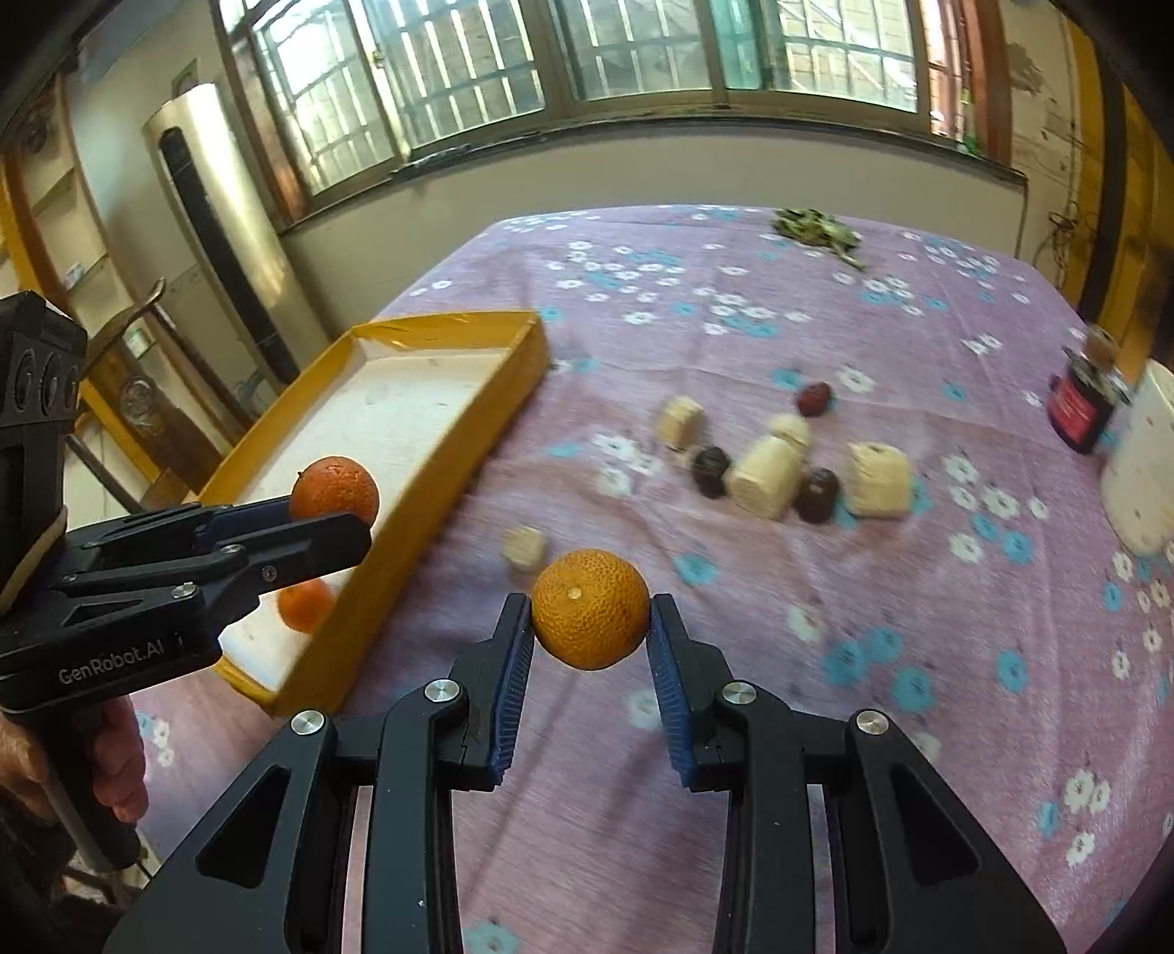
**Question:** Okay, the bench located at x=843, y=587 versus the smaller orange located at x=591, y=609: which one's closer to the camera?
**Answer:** The smaller orange sits closer.

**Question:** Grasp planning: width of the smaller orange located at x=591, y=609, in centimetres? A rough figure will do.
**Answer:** Close to 3 centimetres.

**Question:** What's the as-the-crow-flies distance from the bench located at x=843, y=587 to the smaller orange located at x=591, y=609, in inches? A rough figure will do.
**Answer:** ~6 inches

